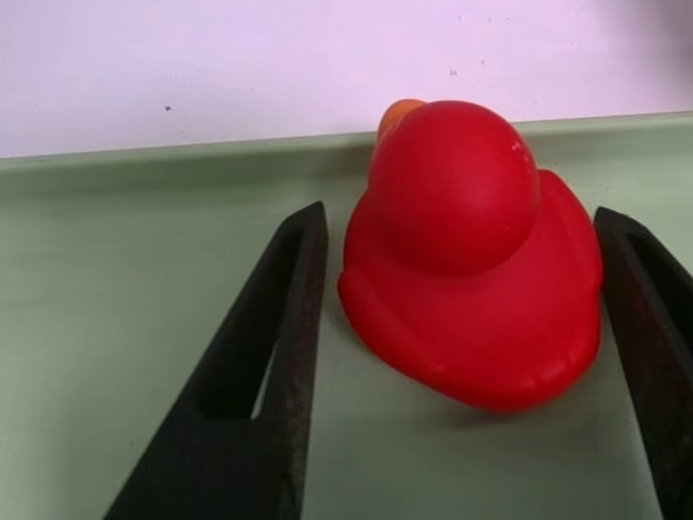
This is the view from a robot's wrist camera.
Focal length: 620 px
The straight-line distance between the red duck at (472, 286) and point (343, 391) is 34 mm.
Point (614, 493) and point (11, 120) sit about 151 mm from each other.
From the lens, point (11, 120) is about 149 mm away.
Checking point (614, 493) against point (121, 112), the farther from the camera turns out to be point (121, 112).
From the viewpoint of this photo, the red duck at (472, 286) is 103 mm away.
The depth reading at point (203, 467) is 80 mm.
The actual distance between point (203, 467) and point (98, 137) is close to 92 mm.
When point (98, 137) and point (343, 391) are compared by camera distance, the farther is point (98, 137).
